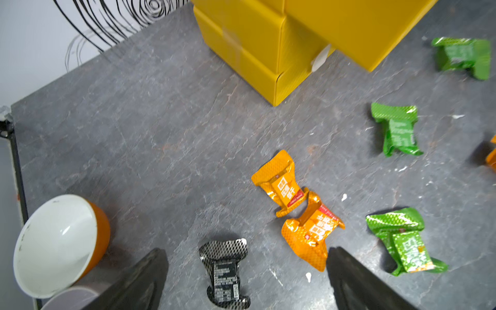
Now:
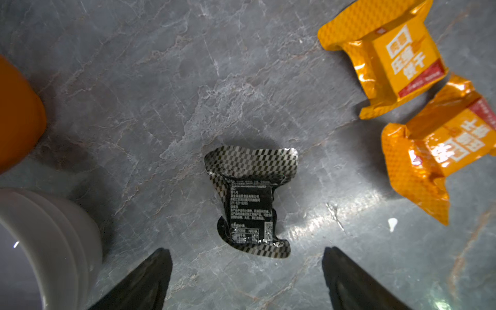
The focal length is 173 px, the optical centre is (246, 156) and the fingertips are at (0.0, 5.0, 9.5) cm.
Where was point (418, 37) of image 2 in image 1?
[289, 180]
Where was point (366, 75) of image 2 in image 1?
[275, 196]
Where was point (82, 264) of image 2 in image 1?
out of view
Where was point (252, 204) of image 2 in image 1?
[225, 274]
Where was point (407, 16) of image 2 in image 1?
[284, 171]
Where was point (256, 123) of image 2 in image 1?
[226, 225]
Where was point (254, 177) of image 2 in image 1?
[225, 257]
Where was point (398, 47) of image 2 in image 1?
[282, 185]
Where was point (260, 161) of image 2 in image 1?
[227, 248]
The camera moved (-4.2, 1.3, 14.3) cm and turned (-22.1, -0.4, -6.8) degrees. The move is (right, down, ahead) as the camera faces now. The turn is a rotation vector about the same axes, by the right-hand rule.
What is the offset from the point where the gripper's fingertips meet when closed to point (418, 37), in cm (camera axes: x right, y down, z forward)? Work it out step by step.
In image 1: (289, 180)
Lens distortion: small
Without the rotation = (289, 180) rotated by (22.1, 0.4, 6.8) degrees = (292, 118)
Parallax in x = 292 - 418 = -126 px
Pixels from centre = 292 - 246 = 46 px
Depth = (focal length × move right - pixels from centre × move ahead) / parallax = (173 × (-4.2) - 46 × 14.3) / (-126) = (-726.6 - 657.8) / (-126) = -1384.4 / (-126) = 11.0 cm
Right of the camera ≈ 11.0 cm
Down from the camera ≈ -7.1 cm
Offset = (right, down, depth) - fingertips = (11.0, -7.1, 11.0) - (0.0, 5.0, 9.5) = (11.0, -12.1, 1.5) cm
Would the fingertips close on that exact spot? no
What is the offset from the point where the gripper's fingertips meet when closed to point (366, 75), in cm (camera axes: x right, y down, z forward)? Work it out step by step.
In image 1: (275, 196)
Lens distortion: small
Without the rotation = (275, 196) rotated by (22.1, 0.4, 6.8) degrees = (275, 132)
Parallax in x = 275 - 366 = -91 px
Pixels from centre = 275 - 246 = 29 px
Depth = (focal length × move right - pixels from centre × move ahead) / parallax = (173 × (-4.2) - 29 × 14.3) / (-91) = (-726.6 - 414.7) / (-91) = -1141.3 / (-91) = 12.5 cm
Right of the camera ≈ 8.7 cm
Down from the camera ≈ -5.5 cm
Offset = (right, down, depth) - fingertips = (8.7, -5.5, 12.5) - (0.0, 5.0, 9.5) = (8.7, -10.5, 3.0) cm
Would the fingertips close on that exact spot? no
